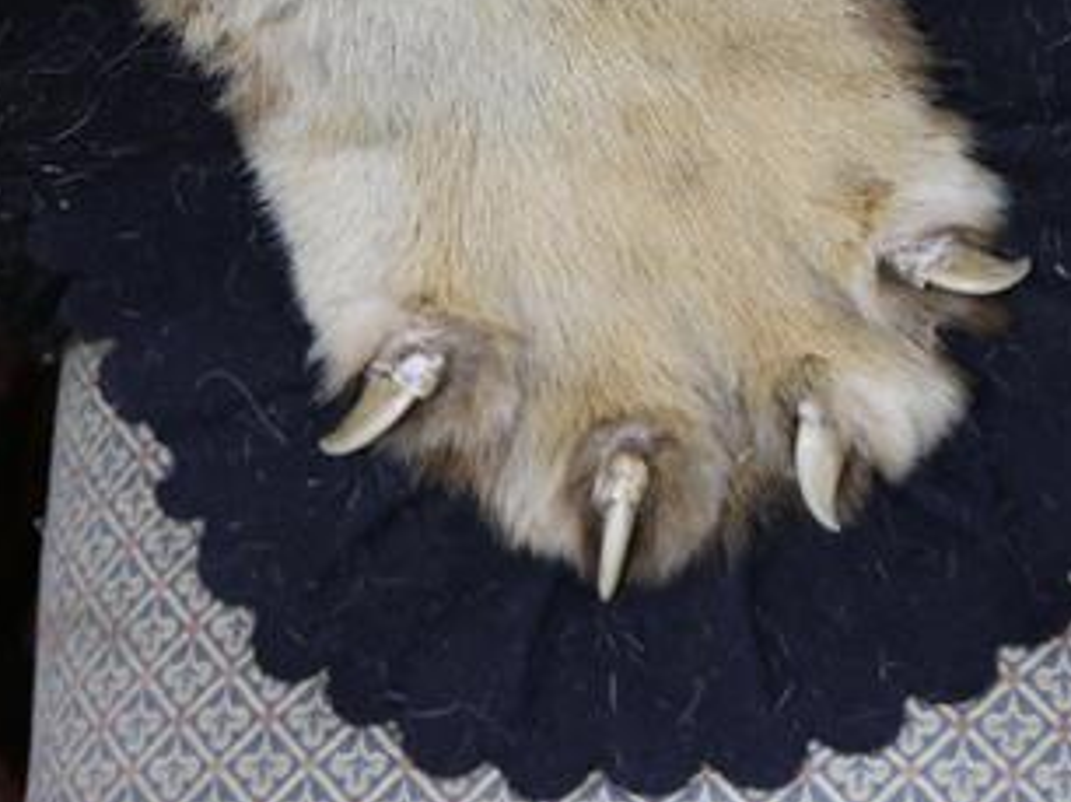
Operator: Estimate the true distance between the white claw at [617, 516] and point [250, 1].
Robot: 0.144m
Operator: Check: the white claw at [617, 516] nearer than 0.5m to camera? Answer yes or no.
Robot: No
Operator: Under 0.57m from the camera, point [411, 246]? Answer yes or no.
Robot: No
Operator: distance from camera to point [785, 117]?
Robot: 0.720m
